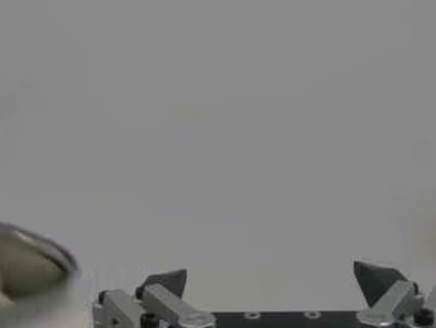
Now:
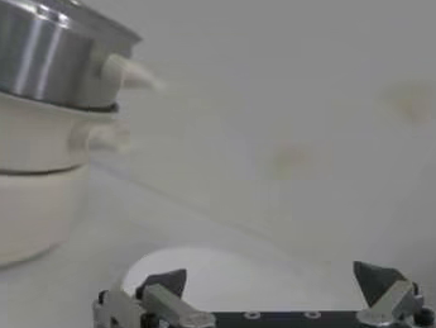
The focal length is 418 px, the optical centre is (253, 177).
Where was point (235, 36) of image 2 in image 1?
[226, 200]
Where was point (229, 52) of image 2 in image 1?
[222, 218]
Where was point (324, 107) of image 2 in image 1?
[337, 260]
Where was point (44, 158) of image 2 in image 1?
out of view
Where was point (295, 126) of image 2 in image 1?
[308, 286]
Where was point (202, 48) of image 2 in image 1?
[194, 218]
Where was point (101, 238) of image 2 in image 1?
out of view
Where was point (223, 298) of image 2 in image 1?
out of view
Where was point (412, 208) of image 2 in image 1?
out of view
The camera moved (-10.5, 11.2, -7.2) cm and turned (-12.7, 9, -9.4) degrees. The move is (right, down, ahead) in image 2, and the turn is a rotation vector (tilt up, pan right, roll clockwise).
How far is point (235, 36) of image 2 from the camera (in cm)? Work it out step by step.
Same point in image 1: (226, 200)
Lens distortion: small
Corrected for the turn = (226, 200) rotated by (12.7, -9, 9.4) degrees = (162, 96)
Disparity in x = 162 − 235 = -73 px
Pixels from centre = 162 − 253 = -91 px
Depth = (focal length × move right − pixels from centre × move ahead) / disparity = (418 × (-10.5) − (-91) × (-7.2)) / (-73) = (-4389 − 655.2) / (-73) = -5044.2 / (-73) = 69.1 cm
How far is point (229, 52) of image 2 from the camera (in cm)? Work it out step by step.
Same point in image 1: (222, 218)
Lens distortion: small
Corrected for the turn = (222, 218) rotated by (12.7, -9, 9.4) degrees = (156, 114)
Disparity in x = 156 − 229 = -73 px
Pixels from centre = 156 − 253 = -97 px
Depth = (focal length × move right − pixels from centre × move ahead) / disparity = (418 × (-10.5) − (-97) × (-7.2)) / (-73) = (-4389 − 698.4) / (-73) = -5087.4 / (-73) = 69.7 cm
